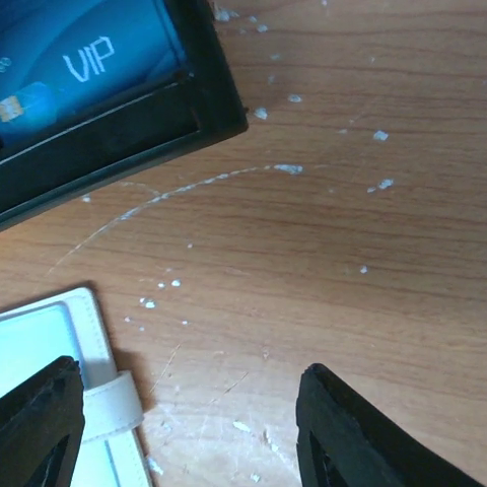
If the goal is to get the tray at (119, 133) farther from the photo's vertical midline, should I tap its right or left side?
Right
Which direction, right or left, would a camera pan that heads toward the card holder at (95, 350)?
Left
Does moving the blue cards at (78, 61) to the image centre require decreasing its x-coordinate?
No
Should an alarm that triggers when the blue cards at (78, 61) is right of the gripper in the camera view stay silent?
Yes
